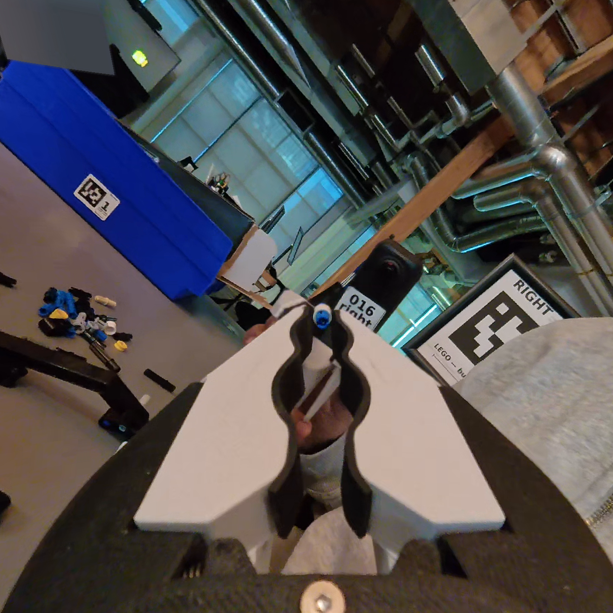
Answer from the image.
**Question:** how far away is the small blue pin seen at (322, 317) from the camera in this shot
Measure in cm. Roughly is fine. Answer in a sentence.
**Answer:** The camera sees the small blue pin seen at (322, 317) at a depth of 14 cm.

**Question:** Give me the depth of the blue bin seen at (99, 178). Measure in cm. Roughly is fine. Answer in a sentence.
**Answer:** The blue bin seen at (99, 178) sits 45 cm from the camera.

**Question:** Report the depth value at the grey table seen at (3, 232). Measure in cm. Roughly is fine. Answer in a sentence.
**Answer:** From the viewpoint of this photo, the grey table seen at (3, 232) is 28 cm away.

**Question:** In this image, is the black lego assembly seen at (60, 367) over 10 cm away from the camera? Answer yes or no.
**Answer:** Yes

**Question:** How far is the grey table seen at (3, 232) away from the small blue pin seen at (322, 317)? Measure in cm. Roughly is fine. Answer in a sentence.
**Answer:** The Euclidean distance from the grey table seen at (3, 232) to the small blue pin seen at (322, 317) measures 26 cm.

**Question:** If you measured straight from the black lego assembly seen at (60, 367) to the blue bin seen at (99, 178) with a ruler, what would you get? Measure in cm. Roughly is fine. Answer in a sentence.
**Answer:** The actual distance between the black lego assembly seen at (60, 367) and the blue bin seen at (99, 178) is close to 34 cm.

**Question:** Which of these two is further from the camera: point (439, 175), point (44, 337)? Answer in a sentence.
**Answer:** Of the two, point (439, 175) and point (44, 337), the farther is point (439, 175).

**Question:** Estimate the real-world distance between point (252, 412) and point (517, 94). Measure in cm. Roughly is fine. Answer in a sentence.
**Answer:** The segment joining point (252, 412) and point (517, 94) has a length of 307 cm.

